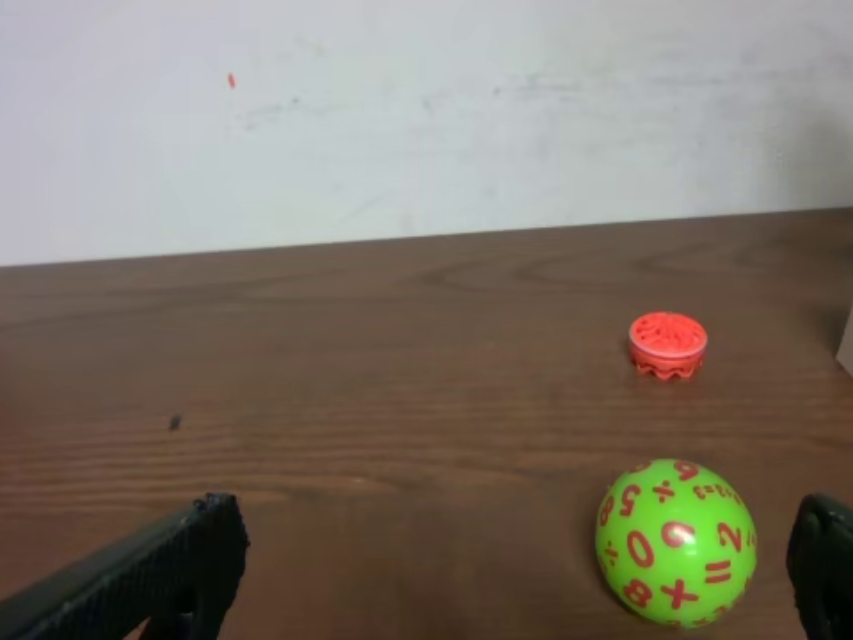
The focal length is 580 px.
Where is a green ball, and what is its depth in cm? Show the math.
Location: (674, 518)
Endpoints: (621, 598), (731, 487)
Span in pixels = sqrt((731 - 621)^2 + (598 - 487)^2) = 156 px
Physical span: about 6.2 cm
Depth = focal length * physical span / span in pixels = 580 * 6.2 / 156 = 23.1 cm
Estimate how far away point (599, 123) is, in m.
0.555
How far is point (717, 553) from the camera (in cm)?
21.2
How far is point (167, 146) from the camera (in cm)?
54.2
